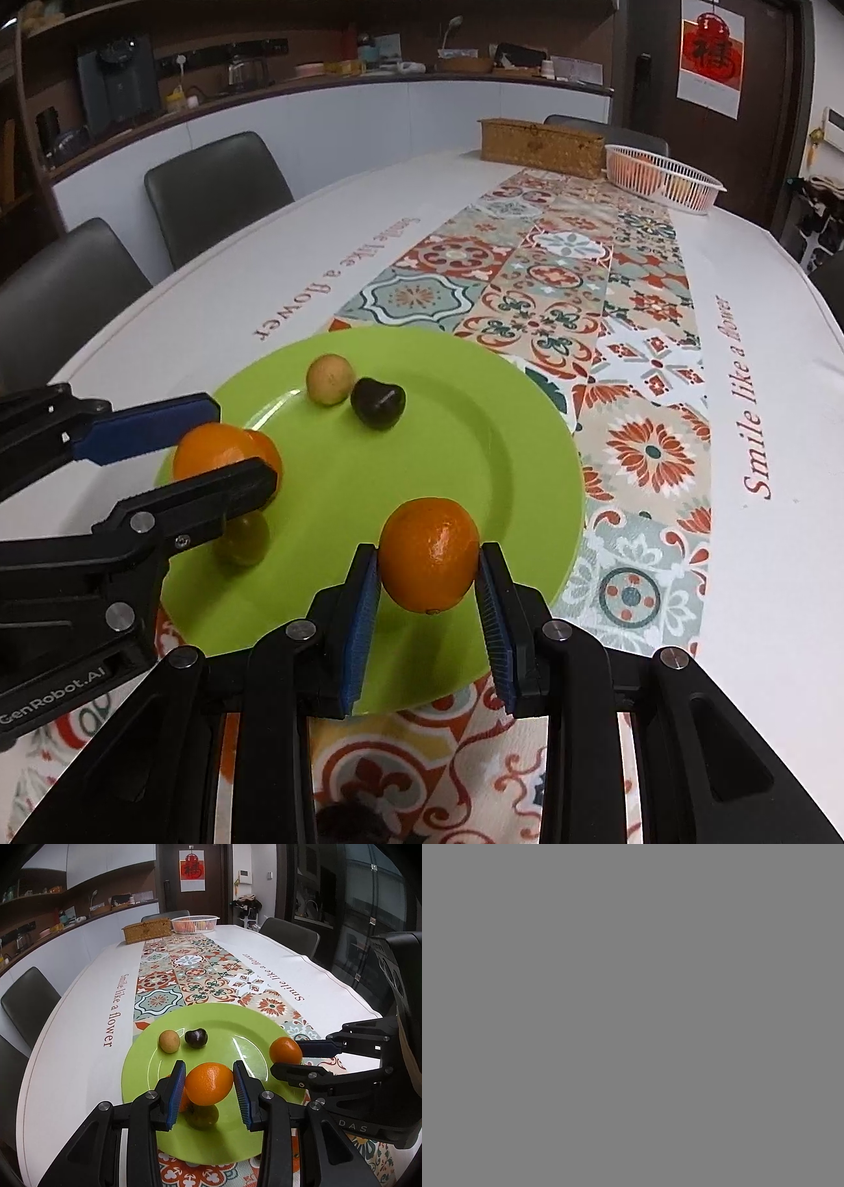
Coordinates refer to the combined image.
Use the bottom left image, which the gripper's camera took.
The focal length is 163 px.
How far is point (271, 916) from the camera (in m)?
1.501
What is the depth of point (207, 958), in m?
0.453
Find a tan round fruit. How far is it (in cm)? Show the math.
Pixel: (169, 1041)
Endpoints: (169, 1029), (169, 1053)
Apparent size = 1053 - 1029 = 24 px
Actual size: about 3.0 cm
Depth = focal length * actual size / apparent size = 163 * 3.0 / 24 = 20.4 cm
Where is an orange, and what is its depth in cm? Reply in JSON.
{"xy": [209, 1083], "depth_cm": 10.5}
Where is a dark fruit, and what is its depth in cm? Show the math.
Pixel: (195, 1038)
Endpoints: (185, 1041), (207, 1036)
Apparent size = sqrt((207 - 185)^2 + (1041 - 1036)^2) = 23 px
Actual size: about 2.9 cm
Depth = focal length * actual size / apparent size = 163 * 2.9 / 23 = 20.6 cm
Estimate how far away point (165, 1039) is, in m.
0.196
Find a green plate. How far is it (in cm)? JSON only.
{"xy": [224, 1024], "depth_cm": 23.7}
